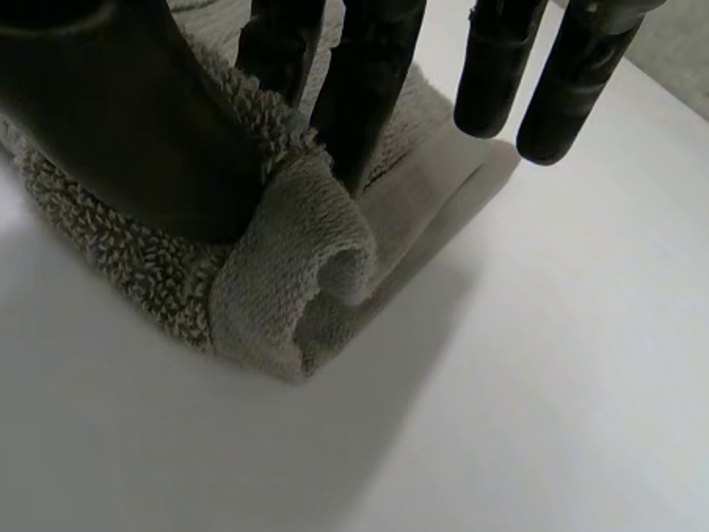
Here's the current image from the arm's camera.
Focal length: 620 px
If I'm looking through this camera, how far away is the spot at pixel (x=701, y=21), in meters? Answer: 0.590
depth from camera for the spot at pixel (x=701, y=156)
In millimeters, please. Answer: 487
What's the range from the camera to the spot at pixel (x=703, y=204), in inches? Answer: 15.3
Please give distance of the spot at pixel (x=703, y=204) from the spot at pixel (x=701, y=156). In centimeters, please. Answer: 12.1
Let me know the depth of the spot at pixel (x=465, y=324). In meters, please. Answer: 0.187
